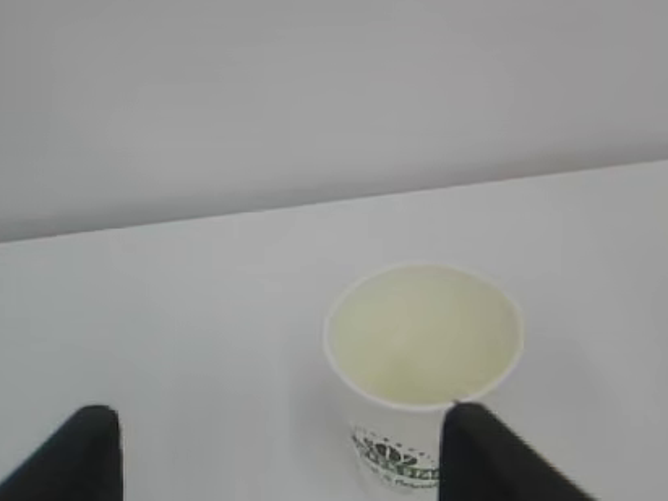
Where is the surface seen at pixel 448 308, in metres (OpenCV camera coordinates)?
(0.058, 0.030, 0.415)

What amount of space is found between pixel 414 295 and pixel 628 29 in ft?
1.01

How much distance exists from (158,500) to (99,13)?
314 millimetres

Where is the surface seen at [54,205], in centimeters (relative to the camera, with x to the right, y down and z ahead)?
(-22.4, -3.6, 62.4)

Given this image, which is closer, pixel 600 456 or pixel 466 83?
pixel 600 456

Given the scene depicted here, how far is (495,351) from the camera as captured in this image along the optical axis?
0.39 m

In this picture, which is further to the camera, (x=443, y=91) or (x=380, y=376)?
(x=443, y=91)

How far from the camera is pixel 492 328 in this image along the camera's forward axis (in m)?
0.40

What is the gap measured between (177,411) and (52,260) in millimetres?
189

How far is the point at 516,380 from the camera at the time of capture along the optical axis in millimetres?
493

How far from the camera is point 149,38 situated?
0.54 meters

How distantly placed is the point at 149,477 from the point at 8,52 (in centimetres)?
30.1

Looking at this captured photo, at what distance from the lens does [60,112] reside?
1.866 ft

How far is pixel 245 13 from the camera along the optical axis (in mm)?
538

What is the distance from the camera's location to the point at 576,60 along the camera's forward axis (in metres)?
0.61

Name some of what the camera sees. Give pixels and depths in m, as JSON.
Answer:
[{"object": "paper cup", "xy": [419, 354], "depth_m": 0.437}]

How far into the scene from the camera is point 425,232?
60.2cm
